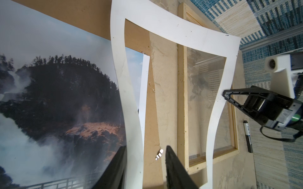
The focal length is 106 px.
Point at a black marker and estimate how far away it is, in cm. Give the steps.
Location: (247, 135)
Edges: (245, 120), (251, 152)
Span in the image = sqrt((251 - 245)^2 + (152 - 120)^2) = 33 px
Real span: about 15.1 cm
Depth = focal length * real span / span in the image = 106 * 15.1 / 33 = 48.5 cm
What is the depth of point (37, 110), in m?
0.13
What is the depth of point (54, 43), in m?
0.15
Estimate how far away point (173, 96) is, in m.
0.27
